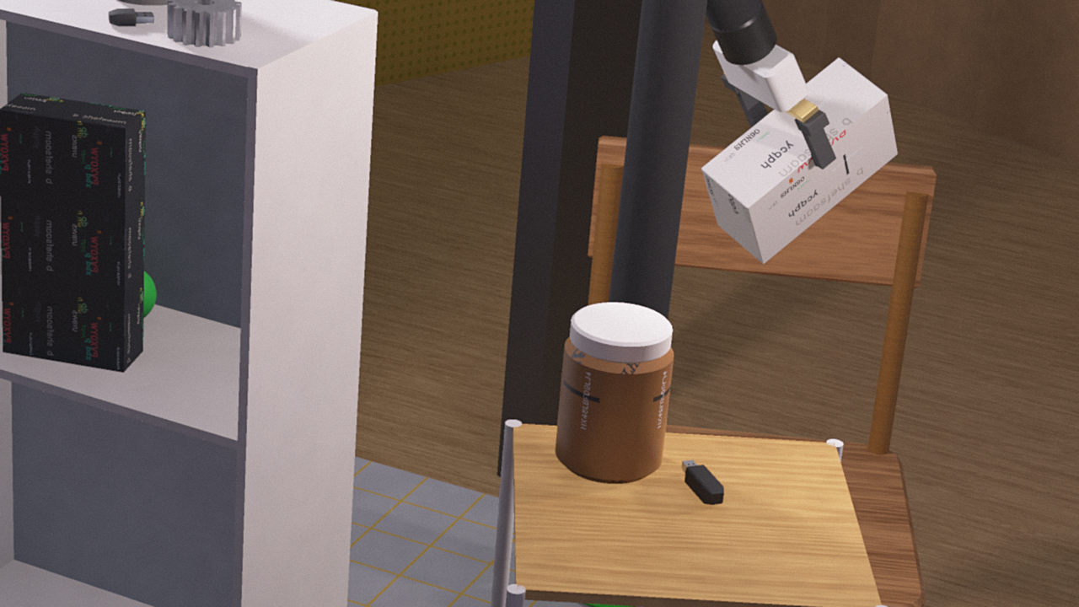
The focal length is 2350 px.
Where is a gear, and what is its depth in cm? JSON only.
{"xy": [204, 22], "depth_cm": 152.0}
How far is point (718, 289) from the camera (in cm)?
468.8
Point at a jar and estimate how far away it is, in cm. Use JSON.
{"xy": [614, 393], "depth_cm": 151.0}
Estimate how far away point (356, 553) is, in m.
2.02
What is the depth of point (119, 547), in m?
1.90
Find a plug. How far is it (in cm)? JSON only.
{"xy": [130, 17], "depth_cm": 154.6}
